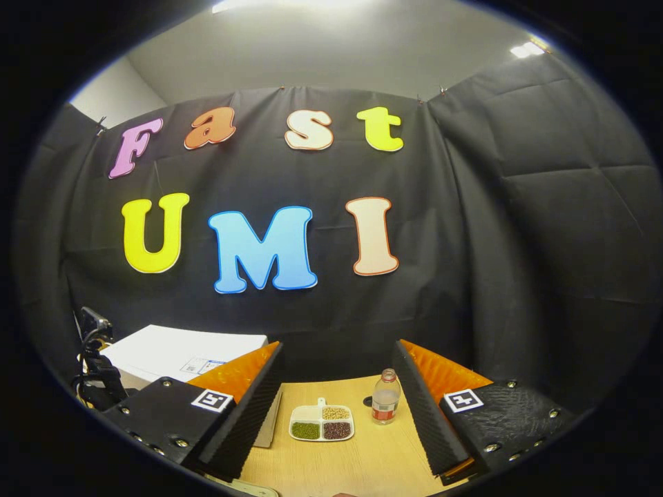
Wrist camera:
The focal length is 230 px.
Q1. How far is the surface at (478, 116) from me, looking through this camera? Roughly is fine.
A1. From where the picture was taken, the surface at (478, 116) is about 54 cm away.

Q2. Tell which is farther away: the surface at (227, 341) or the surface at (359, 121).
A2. For the surface at (227, 341) versus the surface at (359, 121), the deeper object is the surface at (359, 121).

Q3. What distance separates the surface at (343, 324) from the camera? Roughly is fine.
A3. The distance from the camera to the surface at (343, 324) is 70 cm.

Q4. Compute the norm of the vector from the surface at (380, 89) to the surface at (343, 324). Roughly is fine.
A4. Taking depth into account, the surface at (380, 89) and the surface at (343, 324) are 124 cm apart.

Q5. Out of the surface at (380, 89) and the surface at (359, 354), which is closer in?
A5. In the comparison between the surface at (380, 89) and the surface at (359, 354), the closer to the camera is the surface at (359, 354).

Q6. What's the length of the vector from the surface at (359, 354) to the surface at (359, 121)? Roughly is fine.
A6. Between the surface at (359, 354) and the surface at (359, 121), the distance is 104 cm.

